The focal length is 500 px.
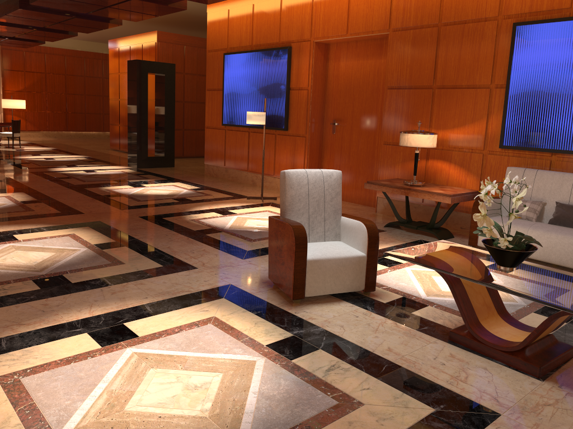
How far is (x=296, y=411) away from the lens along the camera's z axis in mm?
2389

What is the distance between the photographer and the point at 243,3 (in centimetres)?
957

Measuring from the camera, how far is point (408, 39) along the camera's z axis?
6857 mm

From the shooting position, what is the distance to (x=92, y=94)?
72.2 feet

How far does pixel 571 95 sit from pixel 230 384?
15.7 feet

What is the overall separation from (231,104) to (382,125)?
3718mm

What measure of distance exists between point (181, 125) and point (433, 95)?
927 centimetres

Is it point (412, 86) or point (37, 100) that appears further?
point (37, 100)

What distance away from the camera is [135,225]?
600 cm

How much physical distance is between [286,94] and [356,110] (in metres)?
1.35

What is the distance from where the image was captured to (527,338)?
2845 millimetres

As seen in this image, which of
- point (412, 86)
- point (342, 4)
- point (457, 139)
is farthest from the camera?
point (342, 4)

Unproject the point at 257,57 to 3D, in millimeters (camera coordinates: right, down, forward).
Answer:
(-548, -2567, 9244)

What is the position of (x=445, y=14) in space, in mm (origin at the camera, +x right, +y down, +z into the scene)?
(2059, -2338, 6412)

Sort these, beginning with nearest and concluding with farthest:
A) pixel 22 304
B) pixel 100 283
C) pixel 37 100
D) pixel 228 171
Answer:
pixel 22 304 < pixel 100 283 < pixel 228 171 < pixel 37 100

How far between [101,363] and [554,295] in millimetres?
2542

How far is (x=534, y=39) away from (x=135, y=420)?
5.55 m

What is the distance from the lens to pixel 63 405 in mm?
2356

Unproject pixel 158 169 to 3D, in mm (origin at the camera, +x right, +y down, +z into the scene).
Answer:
(-3010, -594, 11674)

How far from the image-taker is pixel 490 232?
2.92m

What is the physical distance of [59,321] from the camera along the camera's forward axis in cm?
326

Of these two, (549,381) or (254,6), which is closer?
(549,381)
